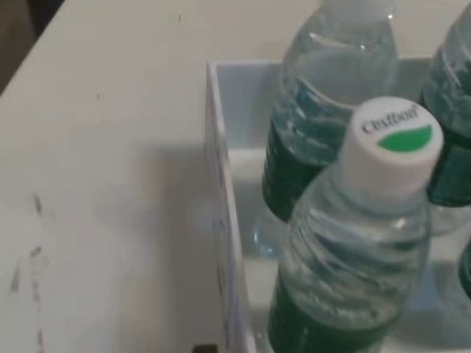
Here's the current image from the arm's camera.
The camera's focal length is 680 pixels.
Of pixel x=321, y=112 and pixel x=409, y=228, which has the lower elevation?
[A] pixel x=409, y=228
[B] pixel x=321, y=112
[B]
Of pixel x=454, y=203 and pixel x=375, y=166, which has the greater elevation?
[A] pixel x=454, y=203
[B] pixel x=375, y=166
[B]
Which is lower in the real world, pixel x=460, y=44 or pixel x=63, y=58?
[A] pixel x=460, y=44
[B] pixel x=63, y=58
[B]
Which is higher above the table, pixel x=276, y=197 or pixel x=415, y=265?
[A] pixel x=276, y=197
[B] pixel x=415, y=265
[B]
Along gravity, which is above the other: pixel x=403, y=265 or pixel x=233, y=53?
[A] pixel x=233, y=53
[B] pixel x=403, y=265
[B]
